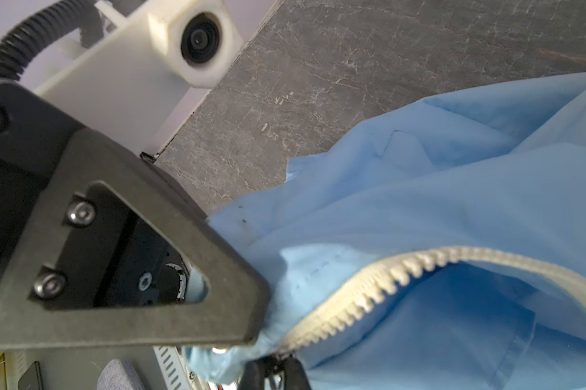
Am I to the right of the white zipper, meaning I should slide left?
nope
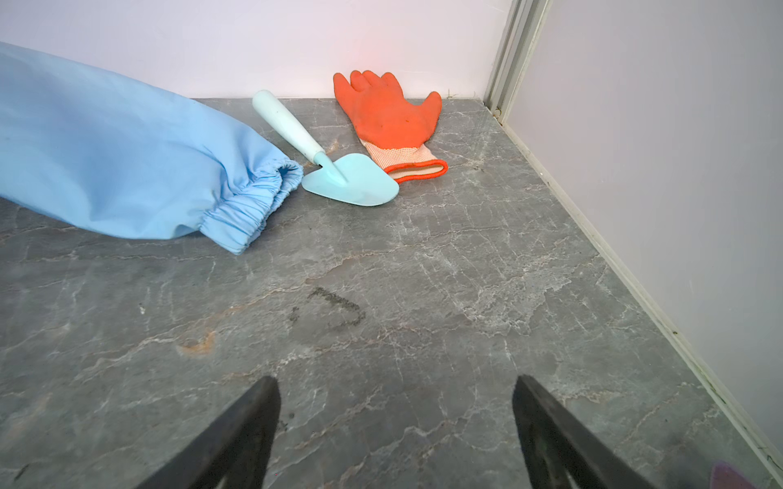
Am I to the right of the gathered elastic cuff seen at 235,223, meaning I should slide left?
yep
